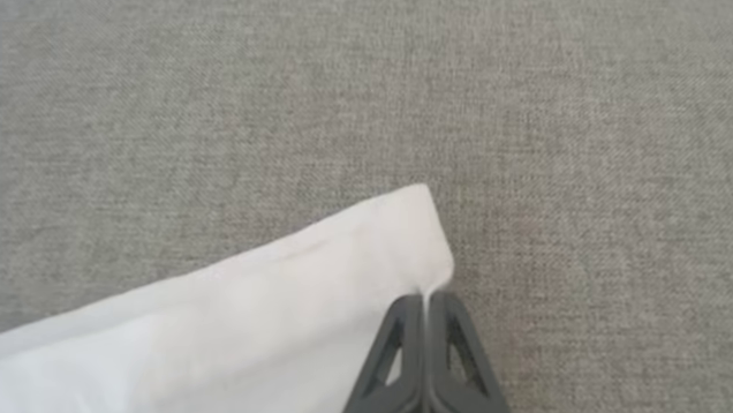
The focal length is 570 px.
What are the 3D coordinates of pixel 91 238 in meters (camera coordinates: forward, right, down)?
(0.124, -0.056, 0.007)

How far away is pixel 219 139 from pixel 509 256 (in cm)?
6.8

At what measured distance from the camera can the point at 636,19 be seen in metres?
0.135

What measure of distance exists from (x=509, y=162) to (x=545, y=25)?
40 mm

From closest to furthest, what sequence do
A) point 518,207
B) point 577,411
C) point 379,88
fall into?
point 577,411 < point 518,207 < point 379,88

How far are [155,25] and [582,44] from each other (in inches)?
4.06

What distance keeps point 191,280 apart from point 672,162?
4.02 inches

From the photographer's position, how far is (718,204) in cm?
10.7

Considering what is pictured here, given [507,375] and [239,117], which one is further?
[239,117]

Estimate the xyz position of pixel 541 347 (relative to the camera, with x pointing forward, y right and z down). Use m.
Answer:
(0.098, 0.032, 0.026)

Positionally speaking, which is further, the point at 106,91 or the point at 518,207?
the point at 106,91

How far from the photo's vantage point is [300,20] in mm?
147

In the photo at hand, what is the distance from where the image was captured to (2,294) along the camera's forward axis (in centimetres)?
12.0

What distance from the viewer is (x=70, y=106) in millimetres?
142

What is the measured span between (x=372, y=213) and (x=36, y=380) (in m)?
0.070

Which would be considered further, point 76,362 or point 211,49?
point 211,49

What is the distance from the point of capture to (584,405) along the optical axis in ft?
0.303

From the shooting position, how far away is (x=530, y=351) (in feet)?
0.322

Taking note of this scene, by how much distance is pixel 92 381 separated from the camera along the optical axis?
0.107m

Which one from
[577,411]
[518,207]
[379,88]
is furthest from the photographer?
[379,88]

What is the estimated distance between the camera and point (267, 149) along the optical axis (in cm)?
12.8

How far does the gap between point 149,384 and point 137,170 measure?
47 millimetres

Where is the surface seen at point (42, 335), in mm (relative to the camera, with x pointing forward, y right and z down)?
(114, -62, 25)
